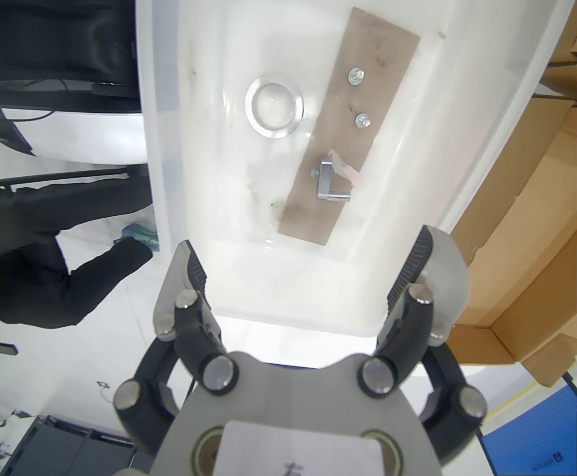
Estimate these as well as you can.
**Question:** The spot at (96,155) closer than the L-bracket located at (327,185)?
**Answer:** nope

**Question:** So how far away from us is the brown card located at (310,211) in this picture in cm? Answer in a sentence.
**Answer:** The photo places the brown card located at (310,211) at a depth of 24 centimetres.

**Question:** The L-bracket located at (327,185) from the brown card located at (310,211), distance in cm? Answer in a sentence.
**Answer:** distance from the L-bracket located at (327,185) to the brown card located at (310,211) is roughly 4 centimetres

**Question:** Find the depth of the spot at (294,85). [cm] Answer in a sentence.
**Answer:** The spot at (294,85) is at a depth of 17 centimetres.

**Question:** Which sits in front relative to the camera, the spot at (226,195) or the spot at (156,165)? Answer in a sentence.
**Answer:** Of the spot at (226,195) and the spot at (156,165), the one in front from the camera's view is the spot at (156,165).

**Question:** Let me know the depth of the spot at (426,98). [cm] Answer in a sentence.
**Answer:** From the lens, the spot at (426,98) is about 19 centimetres away.

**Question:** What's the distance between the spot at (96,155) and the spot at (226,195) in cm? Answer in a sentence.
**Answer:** distance from the spot at (96,155) to the spot at (226,195) is roughly 60 centimetres

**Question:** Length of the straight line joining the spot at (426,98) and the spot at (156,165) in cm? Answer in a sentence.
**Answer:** distance from the spot at (426,98) to the spot at (156,165) is roughly 22 centimetres

